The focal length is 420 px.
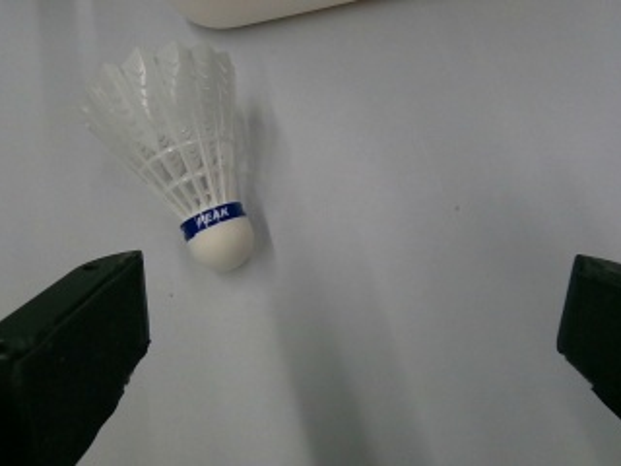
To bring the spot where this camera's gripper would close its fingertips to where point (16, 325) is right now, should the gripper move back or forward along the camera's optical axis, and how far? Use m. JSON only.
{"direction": "back", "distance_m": 0.059}

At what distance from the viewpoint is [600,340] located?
3.08 inches

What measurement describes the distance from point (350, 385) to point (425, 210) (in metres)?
0.08

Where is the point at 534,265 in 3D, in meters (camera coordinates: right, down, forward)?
(0.092, 0.013, 0.172)

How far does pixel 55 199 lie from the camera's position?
18.8 cm

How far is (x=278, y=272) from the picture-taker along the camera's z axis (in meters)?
0.17

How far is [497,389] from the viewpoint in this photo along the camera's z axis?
0.509 feet

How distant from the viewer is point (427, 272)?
172 mm

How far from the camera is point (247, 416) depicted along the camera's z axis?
154 millimetres

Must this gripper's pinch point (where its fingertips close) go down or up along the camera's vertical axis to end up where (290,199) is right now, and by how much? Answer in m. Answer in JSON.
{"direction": "up", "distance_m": 0.023}

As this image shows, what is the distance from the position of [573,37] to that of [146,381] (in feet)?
0.84

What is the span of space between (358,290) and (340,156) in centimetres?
6.2

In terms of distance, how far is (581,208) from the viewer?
0.18m

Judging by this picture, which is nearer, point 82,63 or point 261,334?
point 261,334

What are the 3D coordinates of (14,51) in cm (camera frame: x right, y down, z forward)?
(-15.6, -9.5, 21.9)

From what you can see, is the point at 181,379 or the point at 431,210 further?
the point at 431,210

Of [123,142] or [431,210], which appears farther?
[431,210]

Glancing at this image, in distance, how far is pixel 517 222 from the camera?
0.18m

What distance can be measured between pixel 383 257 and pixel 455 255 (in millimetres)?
30

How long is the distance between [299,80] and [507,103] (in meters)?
0.10

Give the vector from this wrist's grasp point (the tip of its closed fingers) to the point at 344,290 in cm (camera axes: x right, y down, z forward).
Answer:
(0.5, 1.4, 5.8)

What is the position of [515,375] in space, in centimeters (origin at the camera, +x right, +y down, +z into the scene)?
(7.7, 5.3, 15.7)

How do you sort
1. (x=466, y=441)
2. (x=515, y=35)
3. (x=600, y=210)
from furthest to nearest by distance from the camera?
1. (x=515, y=35)
2. (x=600, y=210)
3. (x=466, y=441)

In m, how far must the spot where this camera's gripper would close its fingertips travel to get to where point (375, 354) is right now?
0.06

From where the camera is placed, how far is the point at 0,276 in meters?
0.18

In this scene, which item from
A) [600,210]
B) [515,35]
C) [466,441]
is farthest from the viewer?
[515,35]

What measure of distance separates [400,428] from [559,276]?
0.09 metres
